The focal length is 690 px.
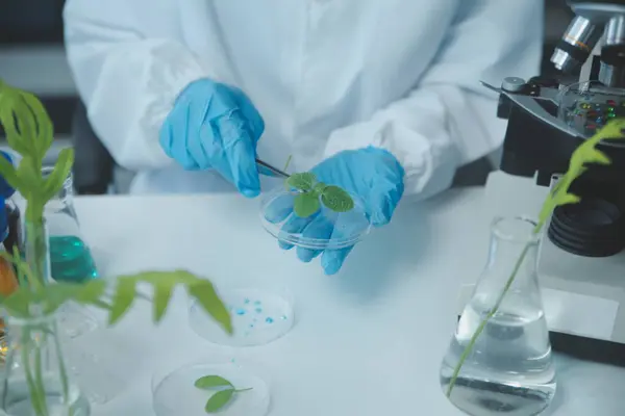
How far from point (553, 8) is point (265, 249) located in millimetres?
1054

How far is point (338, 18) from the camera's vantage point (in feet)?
3.51

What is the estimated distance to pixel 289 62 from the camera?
3.68 feet

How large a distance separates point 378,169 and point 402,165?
0.10 meters

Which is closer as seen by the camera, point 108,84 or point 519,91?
point 519,91

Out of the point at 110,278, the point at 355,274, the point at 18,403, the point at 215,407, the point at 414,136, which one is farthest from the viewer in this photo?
the point at 414,136

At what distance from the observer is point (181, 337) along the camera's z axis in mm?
734

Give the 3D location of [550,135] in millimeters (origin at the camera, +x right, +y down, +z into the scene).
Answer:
(239, -73, 691)

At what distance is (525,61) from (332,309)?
24.3 inches

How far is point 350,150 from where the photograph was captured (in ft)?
3.15

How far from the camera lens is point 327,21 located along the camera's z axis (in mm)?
1068

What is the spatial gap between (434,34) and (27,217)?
2.52ft

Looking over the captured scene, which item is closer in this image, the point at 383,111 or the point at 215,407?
the point at 215,407

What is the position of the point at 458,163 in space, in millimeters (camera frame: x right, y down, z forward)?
(231, -70, 1089)

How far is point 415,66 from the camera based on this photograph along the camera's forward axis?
44.1 inches

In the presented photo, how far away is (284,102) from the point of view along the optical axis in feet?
3.79

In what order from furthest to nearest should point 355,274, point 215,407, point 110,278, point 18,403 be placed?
1. point 355,274
2. point 215,407
3. point 18,403
4. point 110,278

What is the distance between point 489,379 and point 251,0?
72cm

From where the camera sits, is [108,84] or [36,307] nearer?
[36,307]

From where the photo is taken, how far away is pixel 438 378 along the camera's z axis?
69cm

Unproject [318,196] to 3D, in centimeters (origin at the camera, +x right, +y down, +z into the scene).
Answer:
(1, -1, 78)

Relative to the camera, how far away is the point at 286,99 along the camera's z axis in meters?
1.15

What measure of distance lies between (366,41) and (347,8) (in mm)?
59
